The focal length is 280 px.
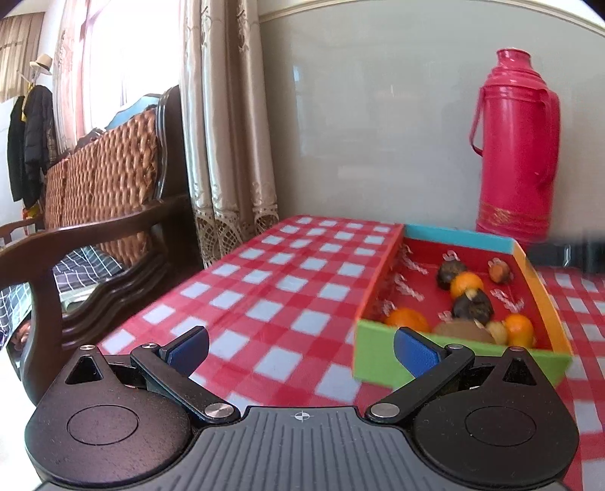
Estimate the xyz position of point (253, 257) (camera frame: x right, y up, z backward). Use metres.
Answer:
(-0.077, 0.006, -0.443)

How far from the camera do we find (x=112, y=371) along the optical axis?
68 mm

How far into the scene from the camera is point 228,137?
57.2 centimetres

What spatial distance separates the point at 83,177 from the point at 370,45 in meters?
1.20

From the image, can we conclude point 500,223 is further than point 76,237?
No

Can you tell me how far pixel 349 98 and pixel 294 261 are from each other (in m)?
0.40

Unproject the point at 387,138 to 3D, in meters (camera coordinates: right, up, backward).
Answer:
(0.183, 0.263, -0.544)

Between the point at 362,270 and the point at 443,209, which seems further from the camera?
the point at 443,209

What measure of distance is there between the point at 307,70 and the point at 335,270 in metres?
0.49

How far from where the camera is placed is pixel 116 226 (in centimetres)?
50.7

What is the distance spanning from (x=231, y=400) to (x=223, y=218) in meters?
0.48

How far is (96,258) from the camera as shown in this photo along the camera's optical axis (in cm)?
77.2

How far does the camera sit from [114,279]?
0.60 metres

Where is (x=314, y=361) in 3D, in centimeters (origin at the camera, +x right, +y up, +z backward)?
(1.1, -8.5, -22.9)

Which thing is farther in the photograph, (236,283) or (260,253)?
(260,253)

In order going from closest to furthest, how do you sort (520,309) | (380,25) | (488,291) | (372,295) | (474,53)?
1. (372,295)
2. (520,309)
3. (488,291)
4. (474,53)
5. (380,25)

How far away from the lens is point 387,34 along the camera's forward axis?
442 millimetres

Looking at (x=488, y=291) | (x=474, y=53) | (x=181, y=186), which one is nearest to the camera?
(x=488, y=291)

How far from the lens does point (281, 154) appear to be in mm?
670

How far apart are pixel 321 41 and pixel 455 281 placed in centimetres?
59.6

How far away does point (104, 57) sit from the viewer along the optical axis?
971mm

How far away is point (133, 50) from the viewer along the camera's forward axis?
2.811ft

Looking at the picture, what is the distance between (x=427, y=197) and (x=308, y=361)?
0.47 metres
